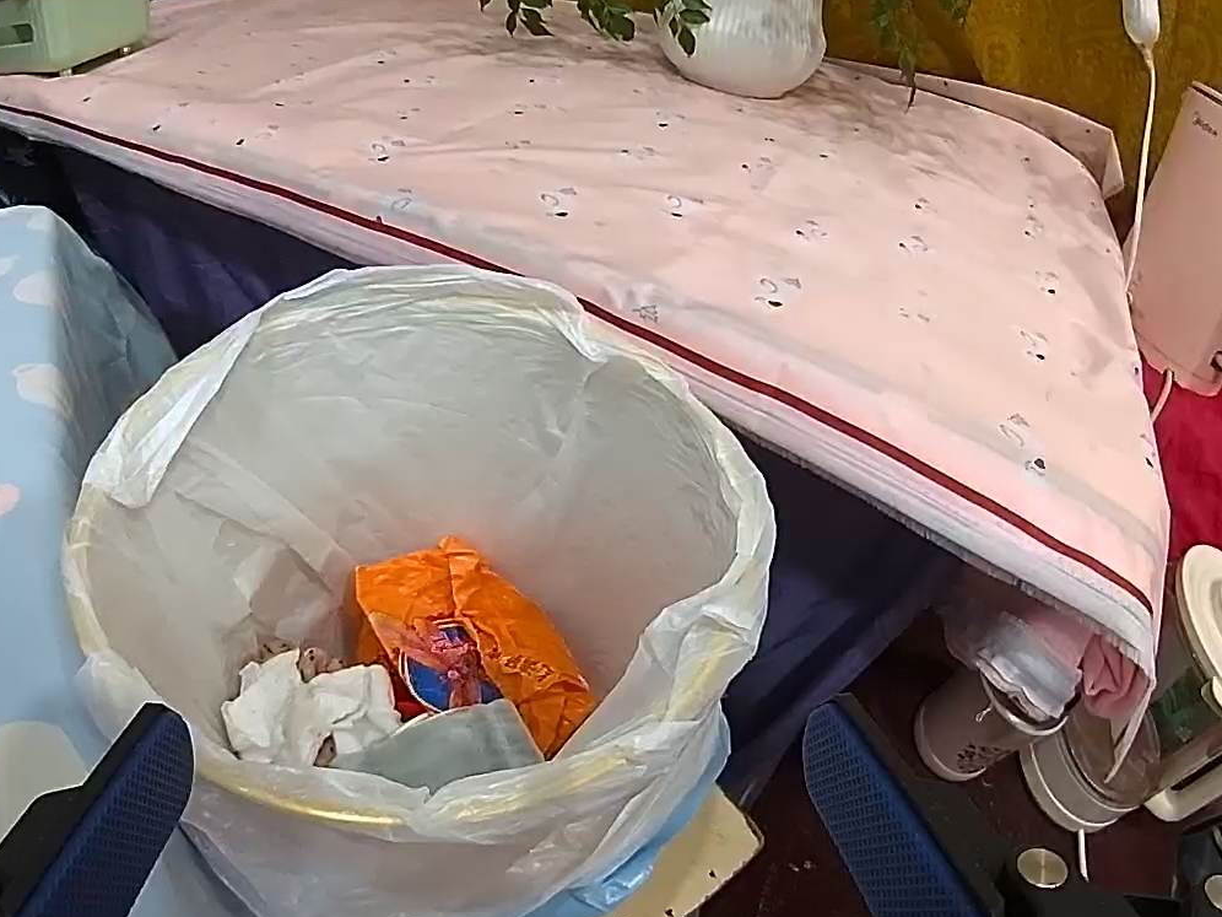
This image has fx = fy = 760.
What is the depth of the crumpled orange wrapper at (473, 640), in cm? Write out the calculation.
Actual size ≈ 9.6 cm
Opposite edges: (404, 717), (519, 590)
Size in pixels = √((519 − 404)² + (717 − 590)²) = 171 px
Depth = focal length × actual size / size in pixels = 760 × 9.6 / 171 = 42.7 cm
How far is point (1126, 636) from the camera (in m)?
0.22
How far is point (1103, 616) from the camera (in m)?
0.22
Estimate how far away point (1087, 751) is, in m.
0.42
